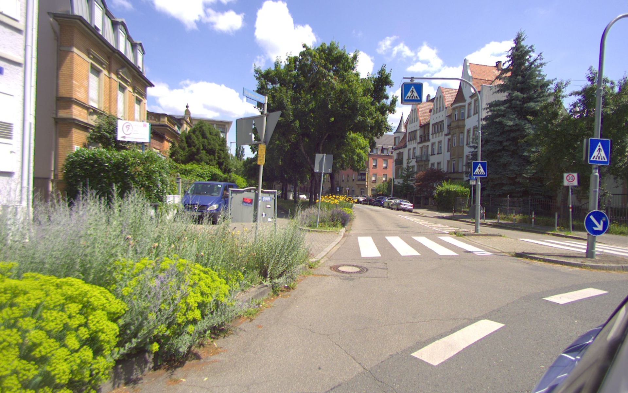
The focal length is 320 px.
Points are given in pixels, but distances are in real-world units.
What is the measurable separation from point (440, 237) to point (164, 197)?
1112 centimetres

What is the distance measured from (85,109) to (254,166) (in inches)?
1602

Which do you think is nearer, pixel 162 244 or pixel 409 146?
pixel 162 244

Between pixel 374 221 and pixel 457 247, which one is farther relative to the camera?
pixel 374 221

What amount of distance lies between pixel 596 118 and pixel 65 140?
26.9m

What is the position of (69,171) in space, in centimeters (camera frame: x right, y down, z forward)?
(-924, -78, 1251)

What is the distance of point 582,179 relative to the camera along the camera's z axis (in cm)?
1554

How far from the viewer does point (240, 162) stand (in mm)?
55581

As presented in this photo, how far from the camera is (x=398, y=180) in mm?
54342

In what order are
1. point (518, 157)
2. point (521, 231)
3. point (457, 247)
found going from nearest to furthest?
point (457, 247), point (521, 231), point (518, 157)

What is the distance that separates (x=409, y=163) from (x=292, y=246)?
55911 millimetres

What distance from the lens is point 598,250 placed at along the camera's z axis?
9758mm

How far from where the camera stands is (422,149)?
2231 inches

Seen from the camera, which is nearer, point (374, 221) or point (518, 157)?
point (374, 221)

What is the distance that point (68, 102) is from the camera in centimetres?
1333

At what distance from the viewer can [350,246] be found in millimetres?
9424

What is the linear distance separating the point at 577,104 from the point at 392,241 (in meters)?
16.2

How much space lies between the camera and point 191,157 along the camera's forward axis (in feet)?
84.2

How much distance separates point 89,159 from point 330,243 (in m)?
9.81

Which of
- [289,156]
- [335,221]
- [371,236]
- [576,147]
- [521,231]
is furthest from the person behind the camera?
[289,156]

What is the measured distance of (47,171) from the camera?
44.6 ft

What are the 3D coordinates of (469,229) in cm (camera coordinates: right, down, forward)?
(755, 167, 1531)

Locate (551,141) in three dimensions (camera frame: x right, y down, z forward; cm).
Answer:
(1416, -289, 1901)
